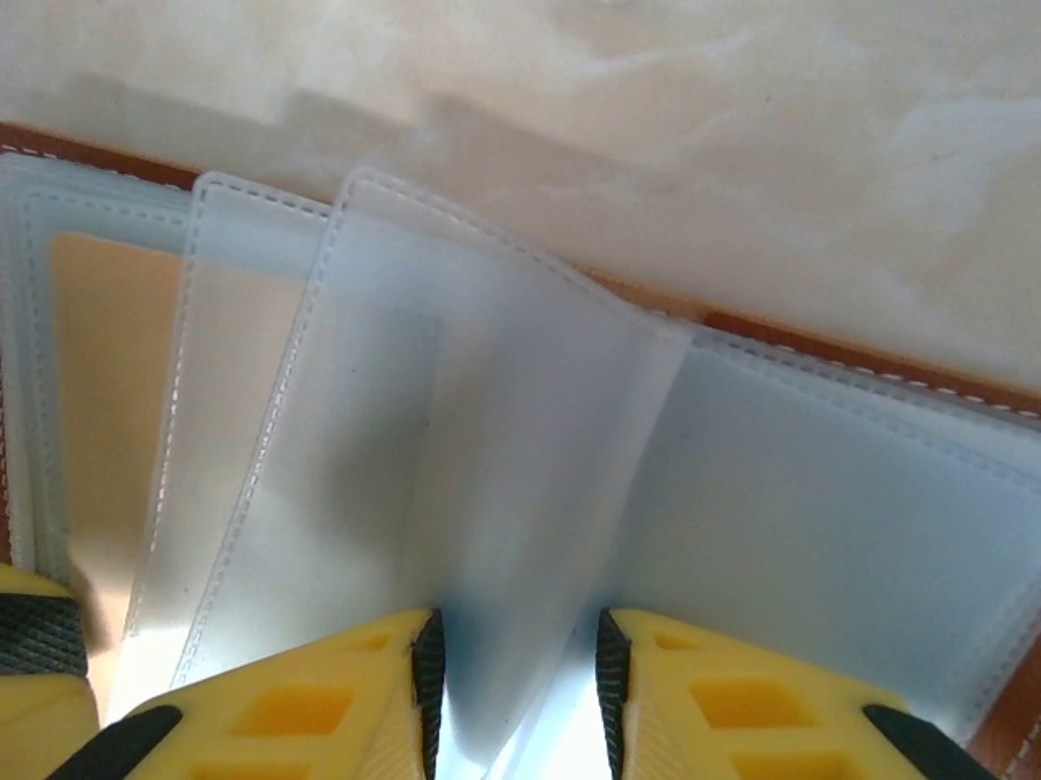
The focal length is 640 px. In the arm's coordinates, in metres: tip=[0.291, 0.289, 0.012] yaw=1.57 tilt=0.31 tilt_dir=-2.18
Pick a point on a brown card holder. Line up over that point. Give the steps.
Brown card holder: pixel (1006, 743)
Going straight down, the gripper lands at: (525, 638)
Gap right in the image ≈ 0.065 m
Gap up in the image ≈ -0.008 m
Image right, in the arm's axes = (cos(yaw), sin(yaw)) = (cos(1.57), sin(1.57)) = (0.001, 1.000)
Image up, in the arm's axes = (-sin(yaw), cos(yaw)) = (-1.000, 0.001)
Move = gap right × image right + gap up × image up = 0.065 × (0.001, 1.000) + (-0.008) × (-1.000, 0.001) = (0.008, 0.065) m
Goal = tip + move = (0.291, 0.289) + (0.008, 0.065) = (0.299, 0.354) m
Length of the move = √(0.008² + 0.065²) = 0.065 m
Lined up to begin with (within 0.02 m)? 0.065 ≥ 0.02, so no
